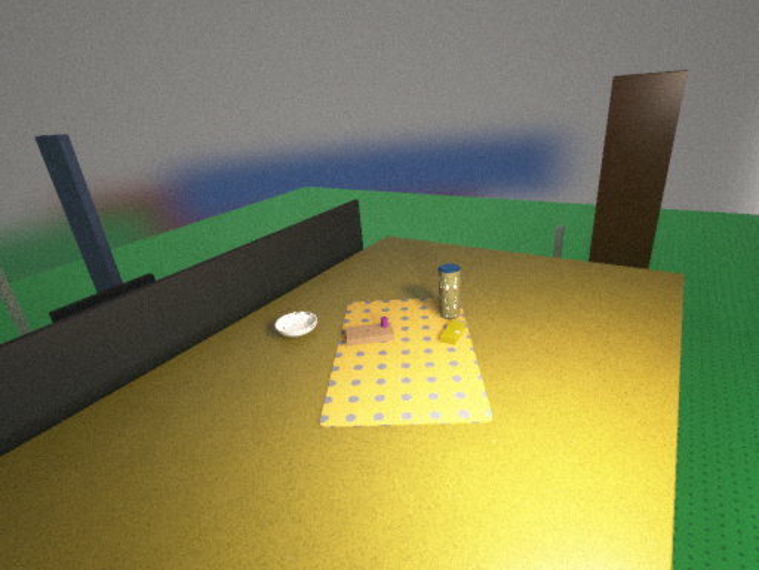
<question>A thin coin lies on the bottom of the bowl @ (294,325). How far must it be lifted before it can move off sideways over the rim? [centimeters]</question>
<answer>2.4</answer>
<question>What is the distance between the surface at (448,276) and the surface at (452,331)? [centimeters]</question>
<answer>13.1</answer>
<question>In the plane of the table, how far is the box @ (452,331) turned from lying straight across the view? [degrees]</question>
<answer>63</answer>
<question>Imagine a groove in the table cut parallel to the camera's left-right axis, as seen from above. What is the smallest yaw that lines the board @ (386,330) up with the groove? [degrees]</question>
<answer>6</answer>
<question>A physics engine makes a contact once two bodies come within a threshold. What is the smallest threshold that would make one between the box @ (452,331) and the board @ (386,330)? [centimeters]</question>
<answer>10.7</answer>
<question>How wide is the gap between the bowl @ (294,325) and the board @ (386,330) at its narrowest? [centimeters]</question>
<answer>7.9</answer>
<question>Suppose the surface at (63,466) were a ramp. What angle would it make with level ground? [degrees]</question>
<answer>0</answer>
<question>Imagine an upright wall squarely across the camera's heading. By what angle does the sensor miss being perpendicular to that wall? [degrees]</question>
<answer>65</answer>
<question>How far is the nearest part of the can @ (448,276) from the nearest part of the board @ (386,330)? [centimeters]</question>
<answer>13.0</answer>
